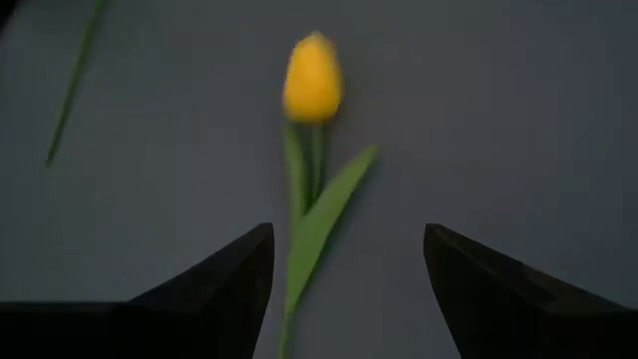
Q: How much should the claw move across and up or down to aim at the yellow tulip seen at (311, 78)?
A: left 1.7 cm; up 4.6 cm
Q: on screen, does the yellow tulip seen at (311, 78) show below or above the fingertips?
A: above
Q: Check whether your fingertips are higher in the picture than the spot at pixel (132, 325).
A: yes
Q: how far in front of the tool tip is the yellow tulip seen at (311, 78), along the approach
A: approx. 9.8 cm
